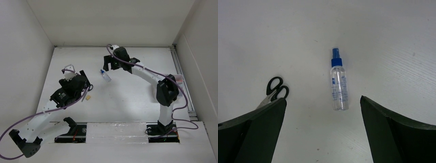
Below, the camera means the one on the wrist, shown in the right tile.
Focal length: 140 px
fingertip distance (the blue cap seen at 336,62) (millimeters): 141
